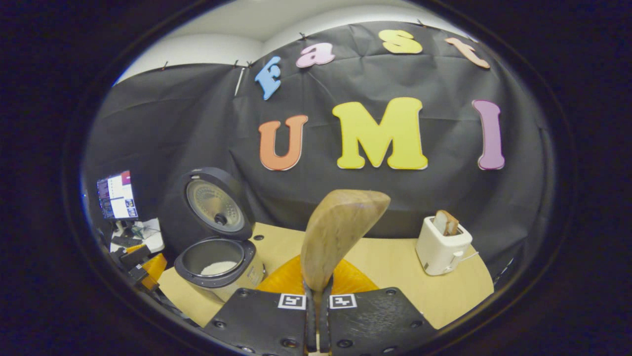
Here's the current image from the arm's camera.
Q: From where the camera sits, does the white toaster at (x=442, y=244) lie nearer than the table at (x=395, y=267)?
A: yes
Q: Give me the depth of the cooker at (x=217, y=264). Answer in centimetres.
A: 39.0 cm
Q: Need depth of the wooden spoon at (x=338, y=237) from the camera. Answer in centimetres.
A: 8.1 cm
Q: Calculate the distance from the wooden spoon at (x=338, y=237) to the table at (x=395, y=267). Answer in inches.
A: 20.0 in
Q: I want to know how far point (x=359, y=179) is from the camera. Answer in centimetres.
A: 62.2 cm
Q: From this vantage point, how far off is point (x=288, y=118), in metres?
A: 0.790 m
